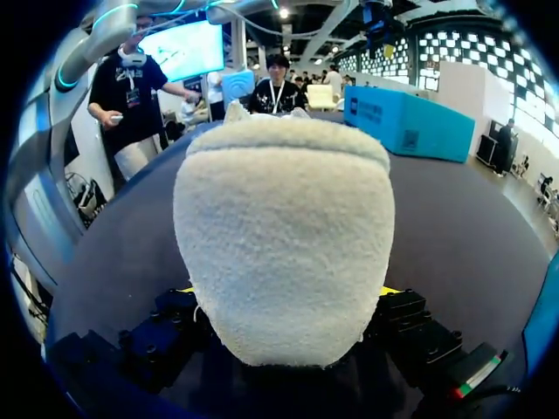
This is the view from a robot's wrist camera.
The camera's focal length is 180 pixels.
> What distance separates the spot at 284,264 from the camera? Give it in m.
0.05 metres.
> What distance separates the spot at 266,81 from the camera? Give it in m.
1.27 metres.
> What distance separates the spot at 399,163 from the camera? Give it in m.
0.30 metres.
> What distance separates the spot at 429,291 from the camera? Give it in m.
0.11 metres.
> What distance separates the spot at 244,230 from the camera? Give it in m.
0.05 metres.
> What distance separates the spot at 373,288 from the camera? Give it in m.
0.05 metres.
